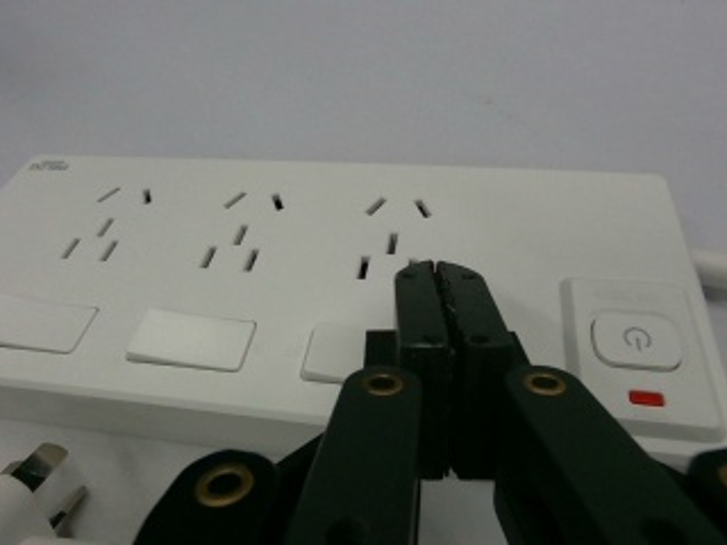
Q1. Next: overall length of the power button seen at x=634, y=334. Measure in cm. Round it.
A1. Roughly 2 centimeters

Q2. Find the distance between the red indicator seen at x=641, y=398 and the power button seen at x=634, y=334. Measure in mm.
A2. Roughly 15 millimeters

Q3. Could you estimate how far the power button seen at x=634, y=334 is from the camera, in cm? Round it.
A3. Roughly 11 centimeters

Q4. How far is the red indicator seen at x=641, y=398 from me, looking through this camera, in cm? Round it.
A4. Roughly 10 centimeters

